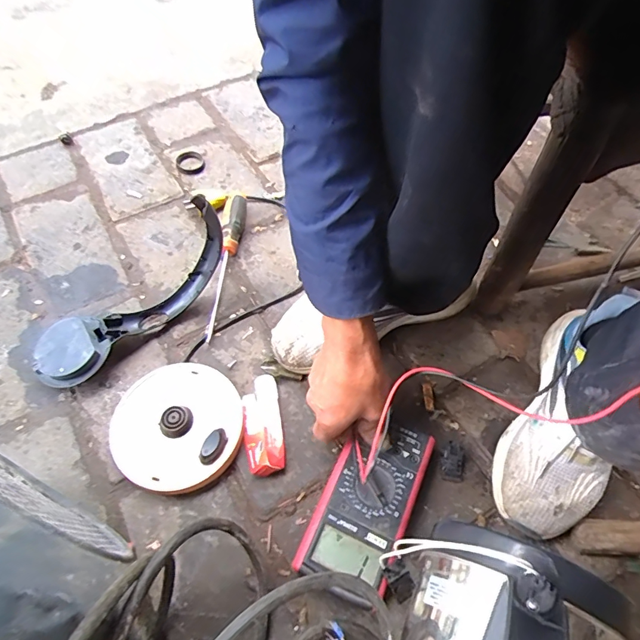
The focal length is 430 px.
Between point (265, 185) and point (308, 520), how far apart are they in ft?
1.711

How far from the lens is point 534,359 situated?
0.568 m

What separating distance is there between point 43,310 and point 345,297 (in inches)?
18.63

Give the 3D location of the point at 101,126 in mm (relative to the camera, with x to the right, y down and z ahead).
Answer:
(-411, -363, 816)

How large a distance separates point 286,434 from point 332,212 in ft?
0.915

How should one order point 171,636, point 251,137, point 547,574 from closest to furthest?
point 547,574, point 171,636, point 251,137

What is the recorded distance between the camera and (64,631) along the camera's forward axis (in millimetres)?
253

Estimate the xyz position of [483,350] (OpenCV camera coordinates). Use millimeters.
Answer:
(215, 40, 570)

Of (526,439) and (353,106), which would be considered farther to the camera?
(526,439)

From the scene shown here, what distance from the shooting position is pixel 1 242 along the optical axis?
682 mm

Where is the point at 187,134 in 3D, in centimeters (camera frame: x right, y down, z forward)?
(-24.0, -33.6, 78.5)

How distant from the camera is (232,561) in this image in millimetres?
440

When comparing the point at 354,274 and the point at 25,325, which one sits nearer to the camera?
the point at 354,274

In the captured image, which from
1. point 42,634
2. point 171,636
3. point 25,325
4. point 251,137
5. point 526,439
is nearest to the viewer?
point 42,634

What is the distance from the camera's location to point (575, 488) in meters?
0.441

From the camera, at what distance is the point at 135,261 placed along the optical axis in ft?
2.083

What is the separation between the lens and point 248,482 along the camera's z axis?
0.480 meters

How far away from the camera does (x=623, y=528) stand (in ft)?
1.473

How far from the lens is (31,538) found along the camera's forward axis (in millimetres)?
259

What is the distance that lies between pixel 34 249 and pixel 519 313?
72.2 centimetres

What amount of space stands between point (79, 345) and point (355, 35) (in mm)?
452

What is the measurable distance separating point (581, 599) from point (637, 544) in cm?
20.0

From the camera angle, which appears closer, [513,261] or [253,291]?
[513,261]
